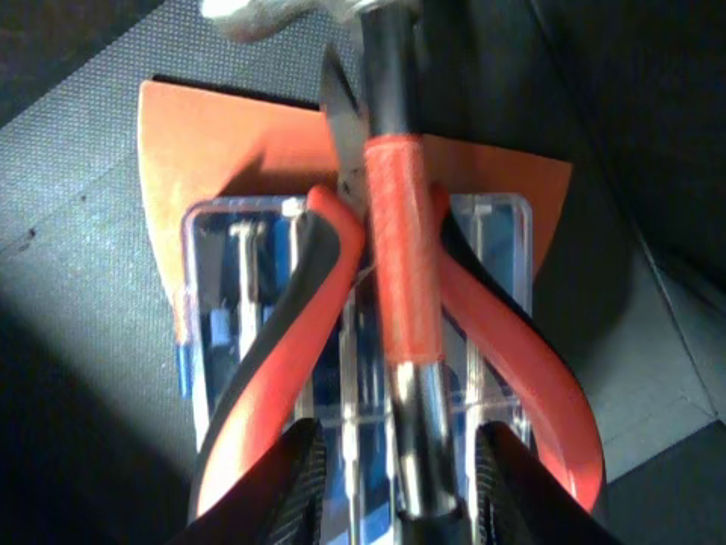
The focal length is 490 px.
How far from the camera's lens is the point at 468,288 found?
0.084 meters

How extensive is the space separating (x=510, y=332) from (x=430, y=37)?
0.065 m

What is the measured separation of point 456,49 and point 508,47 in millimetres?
12

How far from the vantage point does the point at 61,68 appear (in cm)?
9.7

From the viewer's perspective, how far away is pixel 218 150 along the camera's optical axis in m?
0.103

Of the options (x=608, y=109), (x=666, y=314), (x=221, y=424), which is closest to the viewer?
(x=221, y=424)

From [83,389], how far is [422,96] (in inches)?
4.39

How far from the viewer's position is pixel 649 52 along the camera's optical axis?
0.260 feet

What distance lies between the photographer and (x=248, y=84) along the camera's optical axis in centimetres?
10.5

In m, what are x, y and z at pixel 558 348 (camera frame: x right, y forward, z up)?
(0.058, 0.140, -0.022)

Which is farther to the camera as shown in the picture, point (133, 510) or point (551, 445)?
point (133, 510)

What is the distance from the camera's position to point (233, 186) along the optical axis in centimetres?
10.6

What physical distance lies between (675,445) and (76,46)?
201mm

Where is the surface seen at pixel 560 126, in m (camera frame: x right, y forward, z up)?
(0.047, 0.114, 0.035)

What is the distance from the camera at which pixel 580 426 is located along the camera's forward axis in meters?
0.088

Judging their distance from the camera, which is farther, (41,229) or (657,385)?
(657,385)

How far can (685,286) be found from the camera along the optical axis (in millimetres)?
120
